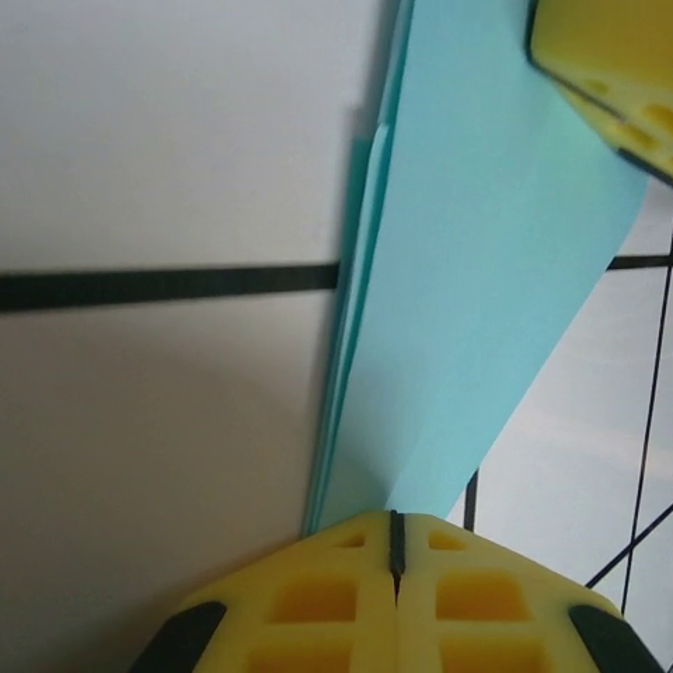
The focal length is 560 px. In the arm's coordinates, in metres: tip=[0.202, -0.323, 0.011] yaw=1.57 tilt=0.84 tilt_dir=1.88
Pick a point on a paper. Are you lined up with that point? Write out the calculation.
Paper: pixel (505, 282)
Going straight down, the gripper lands at: (379, 532)
Gap right in the picture ~ 0.035 m
Gap up in the picture ~ 0.040 m
Picture right, in the arm's axes = (cos(yaw), sin(yaw)) = (cos(1.57), sin(1.57)) = (0.001, 1.000)
Picture up, in the arm's axes = (-sin(yaw), cos(yaw)) = (-1.000, 0.001)
Move = gap right * picture right + gap up * picture up = 0.035 * (0.001, 1.000) + 0.040 * (-1.000, 0.001) = (-0.040, 0.035) m
New position = tip + move = (0.202, -0.323) + (-0.040, 0.035) = (0.162, -0.288) m
Distance to move = sqrt((-0.040)**2 + 0.035**2) = 0.053 m
Lined up (within 0.02 m)? 0.053 >= 0.02, so no
